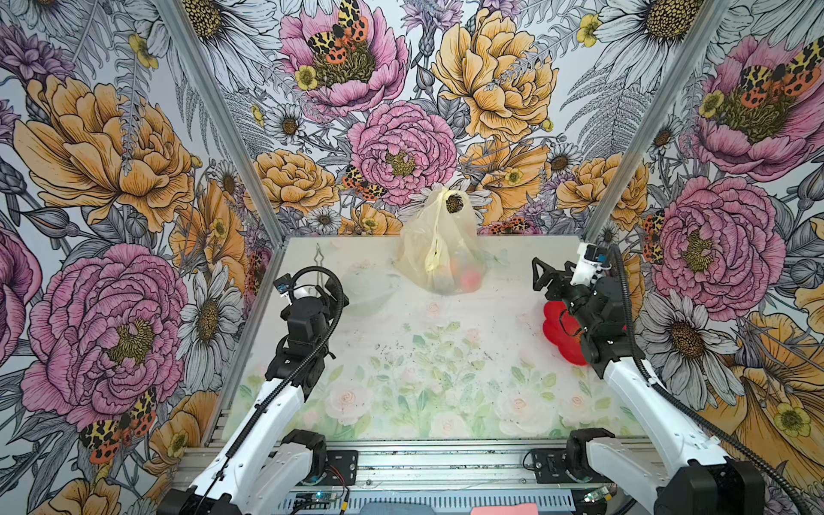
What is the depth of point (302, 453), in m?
0.62
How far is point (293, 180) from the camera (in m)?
1.09
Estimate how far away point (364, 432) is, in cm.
80.7
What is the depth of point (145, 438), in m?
0.67
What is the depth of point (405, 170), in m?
1.06
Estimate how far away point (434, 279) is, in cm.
100.7
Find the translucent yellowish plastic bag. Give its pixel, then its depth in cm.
(440, 249), 93.1 cm
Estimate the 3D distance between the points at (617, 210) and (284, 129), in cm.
110.4
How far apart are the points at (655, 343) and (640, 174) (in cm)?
50.8
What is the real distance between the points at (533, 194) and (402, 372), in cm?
74.3
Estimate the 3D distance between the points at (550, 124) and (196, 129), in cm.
95.4
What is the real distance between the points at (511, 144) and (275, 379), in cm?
88.8
